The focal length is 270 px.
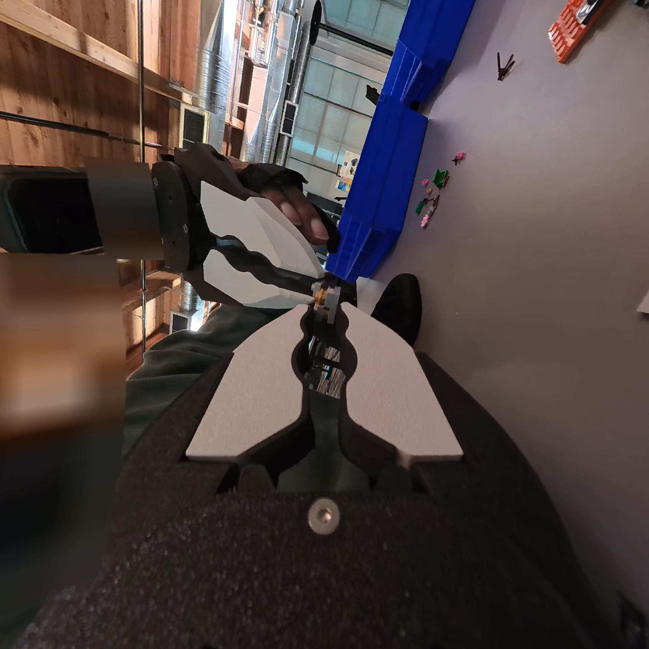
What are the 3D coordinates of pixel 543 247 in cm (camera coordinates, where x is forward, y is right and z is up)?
(13.7, 11.0, 3.9)

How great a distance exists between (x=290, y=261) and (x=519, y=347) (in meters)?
0.120

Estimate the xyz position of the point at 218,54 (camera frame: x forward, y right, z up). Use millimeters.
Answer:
(2950, -1144, 2924)

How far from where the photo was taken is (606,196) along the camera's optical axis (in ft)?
0.367

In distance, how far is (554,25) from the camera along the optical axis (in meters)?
0.183

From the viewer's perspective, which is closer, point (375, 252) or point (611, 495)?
point (611, 495)

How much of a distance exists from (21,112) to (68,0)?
3.299 ft

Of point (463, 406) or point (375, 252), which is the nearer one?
point (463, 406)

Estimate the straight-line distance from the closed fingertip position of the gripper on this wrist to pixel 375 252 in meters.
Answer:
0.394

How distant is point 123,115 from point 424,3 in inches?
153.86

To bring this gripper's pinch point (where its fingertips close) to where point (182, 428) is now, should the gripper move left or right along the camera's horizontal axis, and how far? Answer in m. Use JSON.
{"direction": "left", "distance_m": 0.036}

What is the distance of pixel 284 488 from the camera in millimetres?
236

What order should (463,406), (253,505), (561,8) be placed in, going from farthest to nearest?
(561,8)
(463,406)
(253,505)

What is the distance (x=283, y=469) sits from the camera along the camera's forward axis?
0.074 m

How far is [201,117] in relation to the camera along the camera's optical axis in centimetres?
309.2

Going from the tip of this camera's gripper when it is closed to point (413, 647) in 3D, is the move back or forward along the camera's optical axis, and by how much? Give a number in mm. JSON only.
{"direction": "back", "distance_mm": 108}

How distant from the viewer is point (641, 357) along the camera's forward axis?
3.30 inches

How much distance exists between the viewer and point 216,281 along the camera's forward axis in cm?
18.1

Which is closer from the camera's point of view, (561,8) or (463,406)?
(463,406)

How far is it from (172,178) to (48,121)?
134.34 inches

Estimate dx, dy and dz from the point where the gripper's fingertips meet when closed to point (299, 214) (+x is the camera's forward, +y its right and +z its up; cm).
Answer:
(2.2, -1.5, 5.9)

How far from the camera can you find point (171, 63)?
341.1 centimetres

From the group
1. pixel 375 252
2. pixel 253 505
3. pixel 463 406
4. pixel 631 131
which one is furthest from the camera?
pixel 375 252

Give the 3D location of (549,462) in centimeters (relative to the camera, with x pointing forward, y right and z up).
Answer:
(10.1, 8.3, -5.1)

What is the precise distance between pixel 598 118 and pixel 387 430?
0.178 m

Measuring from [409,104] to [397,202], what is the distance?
0.362 meters

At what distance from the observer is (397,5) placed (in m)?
4.989
